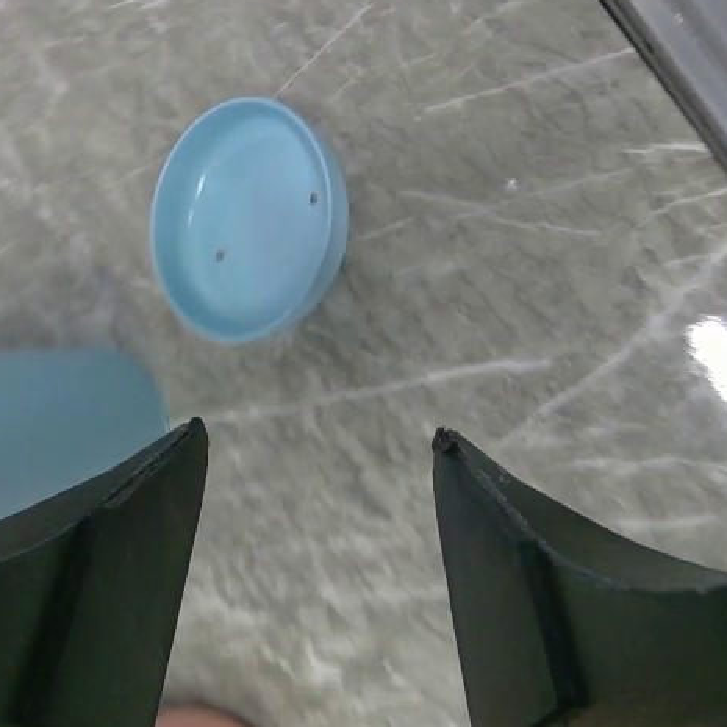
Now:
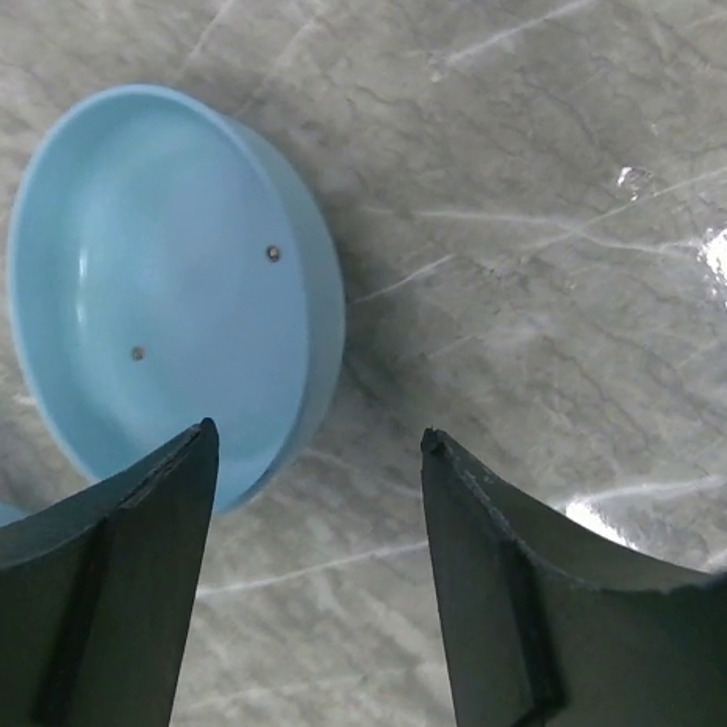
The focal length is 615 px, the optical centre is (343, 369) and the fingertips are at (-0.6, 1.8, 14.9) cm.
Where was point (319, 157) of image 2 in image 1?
[347, 153]
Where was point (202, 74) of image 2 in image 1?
[286, 99]
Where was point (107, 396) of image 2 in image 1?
[196, 280]
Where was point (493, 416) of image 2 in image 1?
[425, 313]
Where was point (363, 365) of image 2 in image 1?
[354, 277]
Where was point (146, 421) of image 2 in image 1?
[218, 300]
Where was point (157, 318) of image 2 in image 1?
[235, 235]
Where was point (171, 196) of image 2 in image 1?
[259, 163]
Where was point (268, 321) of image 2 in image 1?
[303, 238]
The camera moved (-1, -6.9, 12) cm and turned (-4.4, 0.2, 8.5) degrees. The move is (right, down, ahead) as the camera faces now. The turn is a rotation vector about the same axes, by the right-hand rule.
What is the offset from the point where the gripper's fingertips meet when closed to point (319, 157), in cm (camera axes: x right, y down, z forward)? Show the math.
Same point in image 1: (347, 153)
Lens distortion: too large to triangulate
Depth ≈ 17.5 cm
Right of the camera = (x − centre x) × depth ÷ focal length = (319 − 343) × 17.5 ÷ 615 = -0.7 cm
Down from the camera = (y − centre y) × depth ÷ focal length = (157 − 369) × 17.5 ÷ 615 = -6.0 cm
From the fingertips = (right, down, depth) − fingertips = (-0.7, -6.0, 17.5) − (-0.6, 1.8, 14.9) = (-0.1, -7.8, 2.6) cm
Between the fingers? no
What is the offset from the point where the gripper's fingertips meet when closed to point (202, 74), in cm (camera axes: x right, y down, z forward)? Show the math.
Same point in image 1: (286, 99)
Lens distortion: small
Without the rotation = (286, 99) rotated by (4.4, -0.2, -8.5) degrees = (237, 53)
Disparity in x = 237 − 202 = 35 px
Pixels from centre = 237 − 343 = -106 px
Depth = (focal length × move right − pixels from centre × move ahead) ÷ disparity = (615 × (-1) − (-106) × 12) ÷ 35 = (-615 − (-1272)) ÷ 35 = 657 ÷ 35 = 18.8 cm
Right of the camera = (x − centre x) × depth ÷ focal length = (202 − 343) × 18.8 ÷ 615 = -4.3 cm
Down from the camera = (y − centre y) × depth ÷ focal length = (74 − 369) × 18.8 ÷ 615 = -9.0 cm
From the fingertips = (right, down, depth) − fingertips = (-4.3, -9.0, 18.8) − (-0.6, 1.8, 14.9) = (-3.7, -10.8, 3.9) cm
Between the fingers? no
